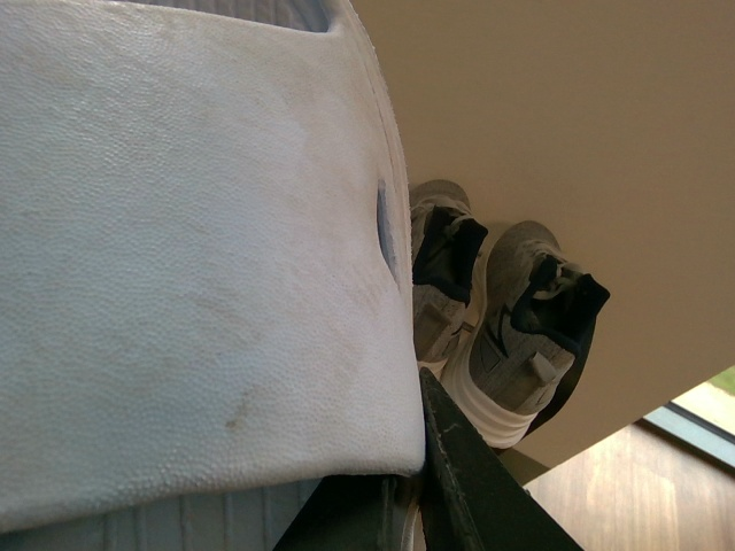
If you stretched a string from the spot at pixel column 329, row 147 straight to the spot at pixel column 239, row 200, how long would it be?
Roughly 21 millimetres
Could you estimate how far the spot at pixel column 324, row 21 is from the camera?
Roughly 99 millimetres
What's the 3D distance the spot at pixel column 295, row 56 to the spot at pixel column 139, row 64?
Roughly 26 millimetres
does the spot at pixel column 295, row 56 exceed 40 millimetres in distance from the camera
(yes/no)
Yes
Is distance camera to the spot at pixel column 317, row 150 smaller than 60 millimetres? (yes/no)
No
